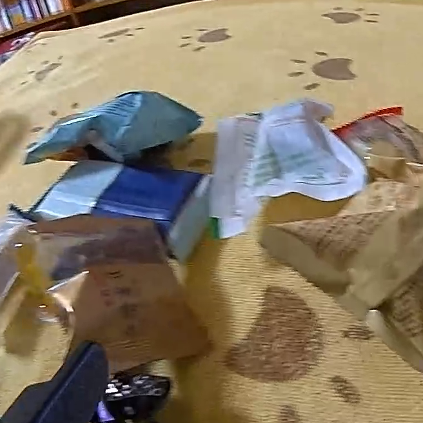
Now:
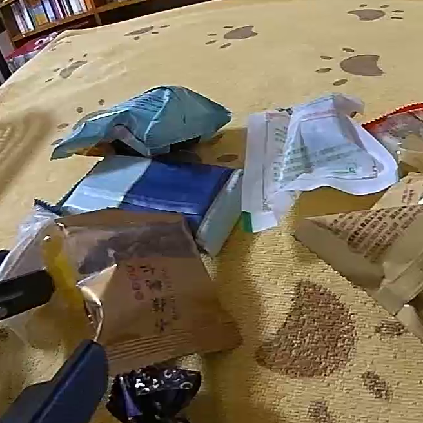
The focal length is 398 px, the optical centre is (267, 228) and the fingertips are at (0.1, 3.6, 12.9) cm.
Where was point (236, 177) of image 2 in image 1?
[206, 182]
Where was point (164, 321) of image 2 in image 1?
[133, 327]
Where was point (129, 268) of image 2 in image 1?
[99, 275]
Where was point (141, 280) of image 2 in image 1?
[111, 286]
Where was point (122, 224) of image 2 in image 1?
[94, 230]
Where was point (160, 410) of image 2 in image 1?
[131, 415]
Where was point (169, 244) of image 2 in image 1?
[139, 250]
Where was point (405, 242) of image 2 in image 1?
[371, 248]
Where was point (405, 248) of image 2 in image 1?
[371, 254]
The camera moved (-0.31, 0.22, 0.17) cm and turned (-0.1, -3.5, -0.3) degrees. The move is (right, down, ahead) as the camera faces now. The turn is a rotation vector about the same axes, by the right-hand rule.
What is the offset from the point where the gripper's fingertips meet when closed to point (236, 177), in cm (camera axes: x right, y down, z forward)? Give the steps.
In image 1: (206, 182)
Lens distortion: small
Without the rotation = (206, 182) rotated by (0.1, 3.5, 0.3) degrees = (231, 181)
Shift in x = 231 - 236 = -5 px, too small to triangulate
Depth ≈ 21.6 cm
Right of the camera = (x - centre x) * depth / focal length = (236 - 267) * 21.6 / 398 = -1.7 cm
Down from the camera = (y - centre y) * depth / focal length = (177 - 228) * 21.6 / 398 = -2.8 cm
Offset = (right, down, depth) - fingertips = (-1.7, -2.8, 21.6) - (0.1, 3.6, 12.9) = (-1.8, -6.4, 8.7) cm
Between the fingers? no
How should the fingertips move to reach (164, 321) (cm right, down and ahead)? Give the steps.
In image 1: (133, 327)
Lens distortion: too large to triangulate
Depth ≈ 14.7 cm
Right of the camera ≈ -4.0 cm
Down from the camera ≈ 3.6 cm
Offset = (right, down, depth) - fingertips = (-4.0, 3.6, 14.7) - (0.1, 3.6, 12.9) = (-4.1, 0.0, 1.8) cm
Between the fingers? no
